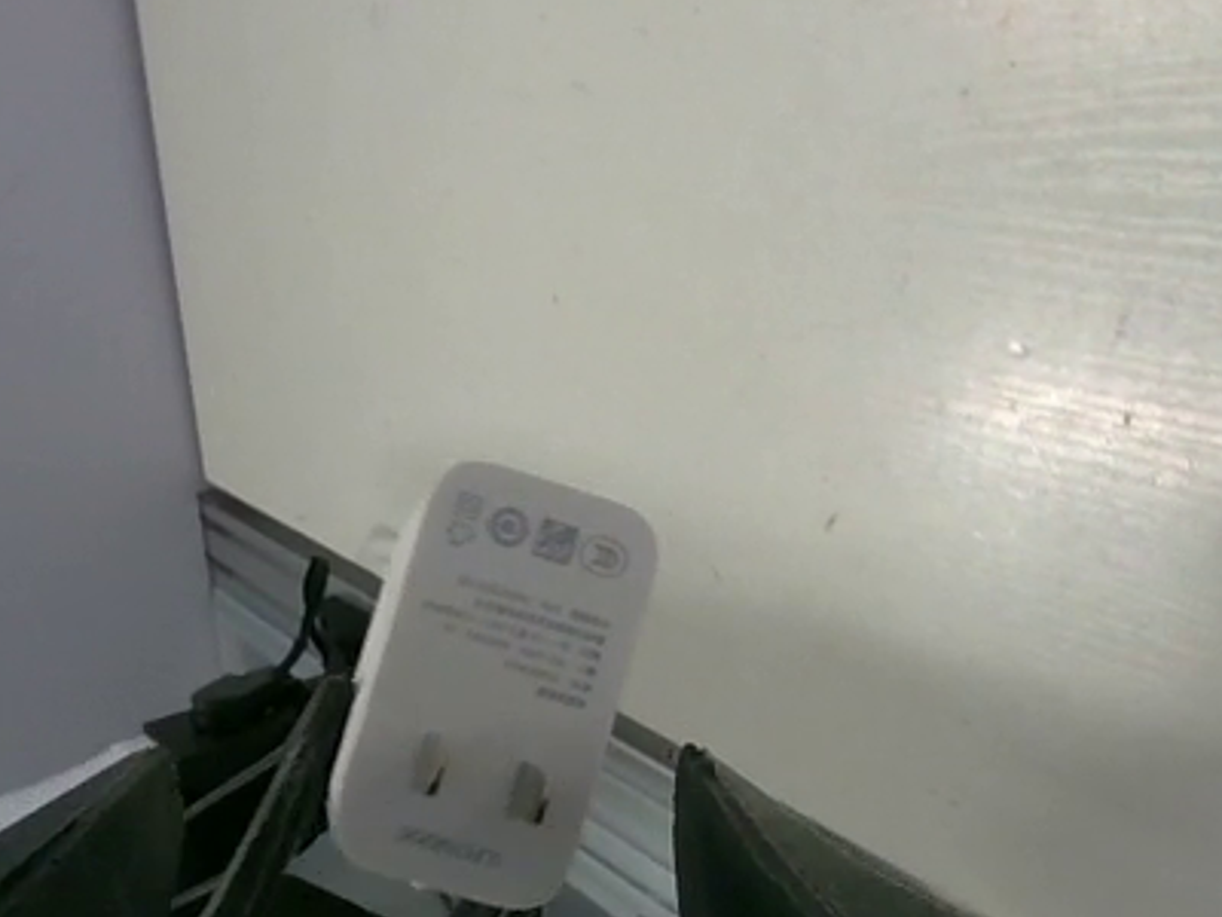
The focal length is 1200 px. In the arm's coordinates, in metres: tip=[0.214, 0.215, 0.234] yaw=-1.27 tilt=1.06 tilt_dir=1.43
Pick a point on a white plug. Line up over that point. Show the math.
White plug: pixel (517, 585)
Where the gripper would land: (456, 760)
Error right in the picture: about -0.006 m (measured in the arm's xy plane; from this camera angle, the point appears right of the landing spot)
Error up in the picture: about 0.018 m
Picture right, in the arm's axes = (cos(yaw), sin(yaw)) = (cos(-1.27), sin(-1.27)) = (0.296, -0.955)
Picture up, in the arm's axes = (-sin(yaw), cos(yaw)) = (0.955, 0.296)
Move = error right * picture right + error up * picture up = -0.006 * (0.296, -0.955) + 0.018 * (0.955, 0.296) = (0.015, 0.011) m
Target = tip + move = (0.214, 0.215) + (0.015, 0.011) = (0.229, 0.226) m
Length of the move = sqrt(0.015^2 + 0.011^2) = 0.019 m
Already lined up (within 0.02 m)? 0.019 < 0.02, so yes
